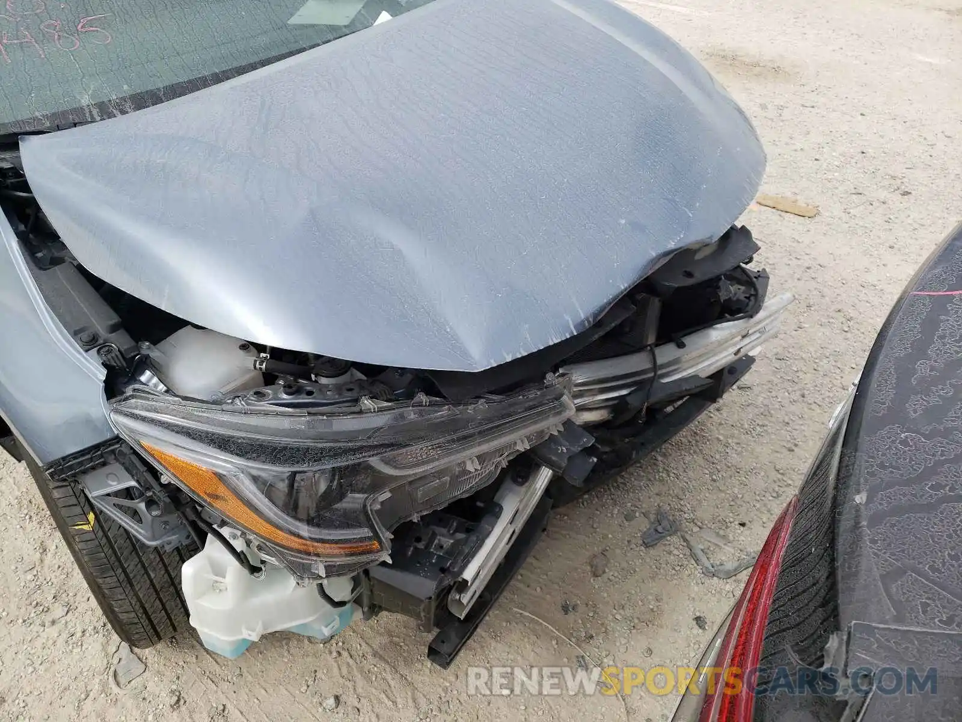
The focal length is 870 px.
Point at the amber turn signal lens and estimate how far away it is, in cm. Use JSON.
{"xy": [243, 512], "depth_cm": 110.3}
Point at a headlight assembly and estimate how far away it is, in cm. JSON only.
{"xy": [334, 464], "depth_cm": 110.4}
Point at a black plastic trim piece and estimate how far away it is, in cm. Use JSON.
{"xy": [490, 592], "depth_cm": 152.0}
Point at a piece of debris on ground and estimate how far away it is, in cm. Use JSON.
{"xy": [718, 566], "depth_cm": 172.5}
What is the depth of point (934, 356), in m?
1.112
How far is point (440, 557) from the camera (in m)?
1.282
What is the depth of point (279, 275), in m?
1.130
